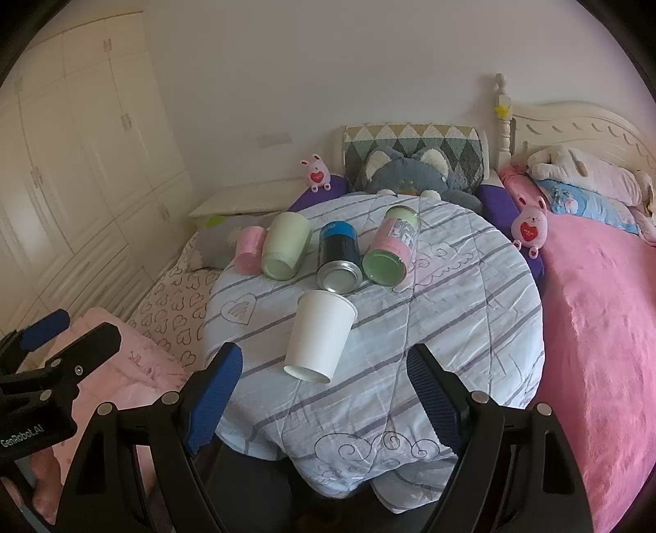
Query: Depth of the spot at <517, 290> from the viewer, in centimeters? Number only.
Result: 29.2
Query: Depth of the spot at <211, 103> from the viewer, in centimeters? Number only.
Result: 130.6
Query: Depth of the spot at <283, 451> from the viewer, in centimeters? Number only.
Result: 24.6
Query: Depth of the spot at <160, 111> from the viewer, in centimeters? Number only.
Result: 135.7
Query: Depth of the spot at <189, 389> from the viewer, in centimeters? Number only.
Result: 7.7
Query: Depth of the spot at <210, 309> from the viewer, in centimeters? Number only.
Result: 39.9
